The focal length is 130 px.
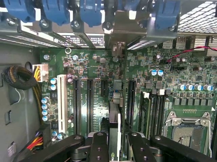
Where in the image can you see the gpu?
(114, 123)

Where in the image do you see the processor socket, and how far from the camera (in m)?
[188,129], 0.212 m

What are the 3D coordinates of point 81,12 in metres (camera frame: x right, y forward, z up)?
(-0.014, 0.072, 0.038)

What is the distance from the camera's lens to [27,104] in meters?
0.179

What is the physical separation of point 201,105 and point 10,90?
26.4cm

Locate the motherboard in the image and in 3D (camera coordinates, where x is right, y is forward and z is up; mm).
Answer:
(98,67), at (-14, 197, 22)

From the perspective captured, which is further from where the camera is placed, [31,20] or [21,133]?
[21,133]

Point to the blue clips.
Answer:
(53, 11)

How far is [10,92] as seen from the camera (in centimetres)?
14.6

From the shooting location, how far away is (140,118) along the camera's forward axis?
0.679ft

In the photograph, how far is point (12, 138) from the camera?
15.3 centimetres

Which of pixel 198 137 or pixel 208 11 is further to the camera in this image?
pixel 198 137

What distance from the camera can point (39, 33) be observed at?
3.97 inches

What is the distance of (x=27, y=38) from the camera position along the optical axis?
110 millimetres

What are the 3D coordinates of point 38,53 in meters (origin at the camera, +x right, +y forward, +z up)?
(-0.104, 0.196, 0.044)

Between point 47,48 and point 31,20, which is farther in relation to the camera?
point 47,48

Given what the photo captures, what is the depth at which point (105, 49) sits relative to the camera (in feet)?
0.633

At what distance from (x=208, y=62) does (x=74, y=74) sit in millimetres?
202

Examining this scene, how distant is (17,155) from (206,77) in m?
0.279

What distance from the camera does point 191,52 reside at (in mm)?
194

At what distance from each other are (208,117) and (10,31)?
27.2 cm
